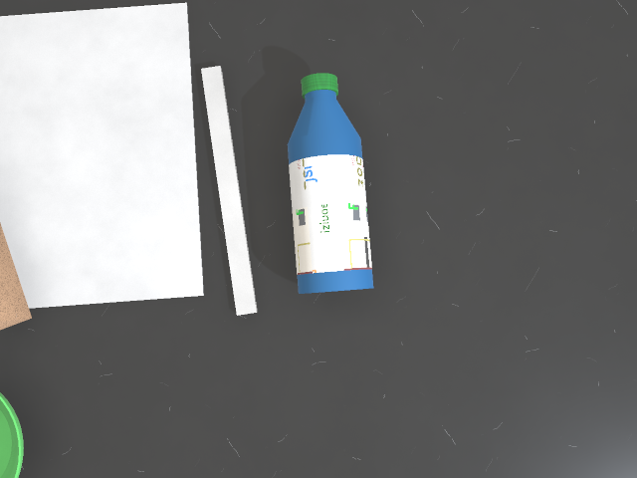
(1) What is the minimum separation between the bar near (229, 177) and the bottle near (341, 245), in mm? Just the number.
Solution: 42
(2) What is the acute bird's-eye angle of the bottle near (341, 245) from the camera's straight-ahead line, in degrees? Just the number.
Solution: 1
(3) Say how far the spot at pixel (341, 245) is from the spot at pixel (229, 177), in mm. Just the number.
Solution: 124
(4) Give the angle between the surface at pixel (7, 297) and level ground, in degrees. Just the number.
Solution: 90
